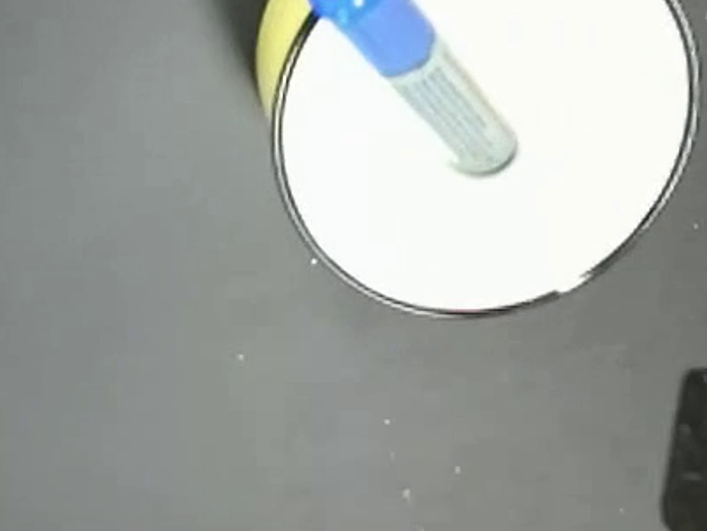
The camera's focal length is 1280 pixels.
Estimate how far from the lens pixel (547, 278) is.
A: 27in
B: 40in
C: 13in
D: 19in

C

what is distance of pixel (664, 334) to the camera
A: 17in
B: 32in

A

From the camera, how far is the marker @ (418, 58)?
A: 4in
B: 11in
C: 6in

B

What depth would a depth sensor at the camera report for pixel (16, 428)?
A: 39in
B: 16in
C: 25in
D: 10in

B

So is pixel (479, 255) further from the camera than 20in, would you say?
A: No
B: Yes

A

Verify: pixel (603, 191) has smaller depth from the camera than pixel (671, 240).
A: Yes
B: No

A

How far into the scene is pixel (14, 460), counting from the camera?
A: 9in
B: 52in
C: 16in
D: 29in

C

